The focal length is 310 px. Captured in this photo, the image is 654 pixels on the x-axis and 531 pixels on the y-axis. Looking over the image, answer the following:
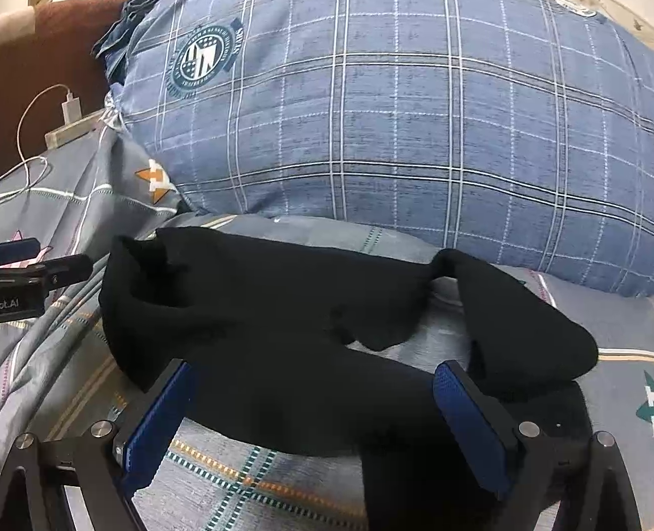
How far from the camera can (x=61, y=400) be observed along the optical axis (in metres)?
0.18

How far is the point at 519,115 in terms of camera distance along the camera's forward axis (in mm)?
309

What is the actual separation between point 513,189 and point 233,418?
1.291ft

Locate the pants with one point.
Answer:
[266, 323]

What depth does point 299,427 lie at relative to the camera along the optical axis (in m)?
0.17

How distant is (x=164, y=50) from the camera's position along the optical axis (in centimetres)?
41.1

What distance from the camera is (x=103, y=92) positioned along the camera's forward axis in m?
0.50

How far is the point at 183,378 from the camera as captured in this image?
96 millimetres

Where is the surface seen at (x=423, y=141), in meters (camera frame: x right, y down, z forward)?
(0.123, -0.156, 0.357)

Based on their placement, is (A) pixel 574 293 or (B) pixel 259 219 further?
(B) pixel 259 219

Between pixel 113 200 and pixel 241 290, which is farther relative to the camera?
pixel 113 200

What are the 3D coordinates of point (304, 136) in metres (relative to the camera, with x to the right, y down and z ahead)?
(-0.028, -0.176, 0.396)

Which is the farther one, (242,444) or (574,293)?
(574,293)

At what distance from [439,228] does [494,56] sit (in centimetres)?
25.7

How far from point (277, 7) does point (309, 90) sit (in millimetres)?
166

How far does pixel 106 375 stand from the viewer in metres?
0.21

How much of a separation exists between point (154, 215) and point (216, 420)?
0.39m

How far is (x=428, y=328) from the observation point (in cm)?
24.9
